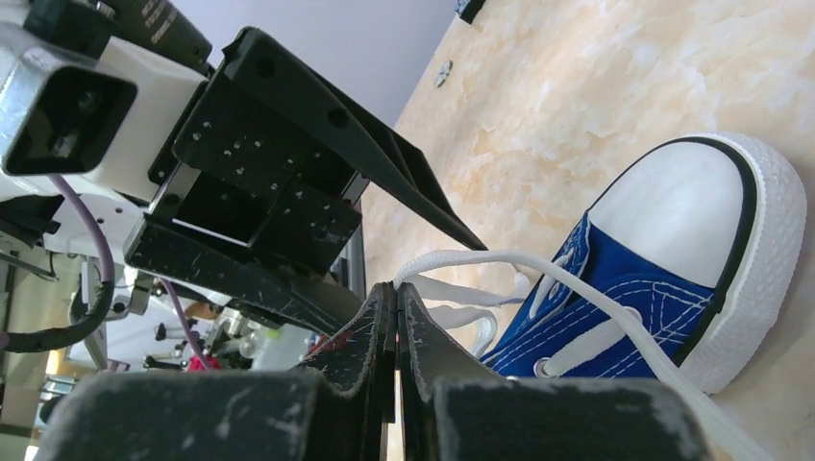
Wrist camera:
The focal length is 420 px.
Measured sideways from the fingers, the position of the sneaker is 3.5 inches to the right.
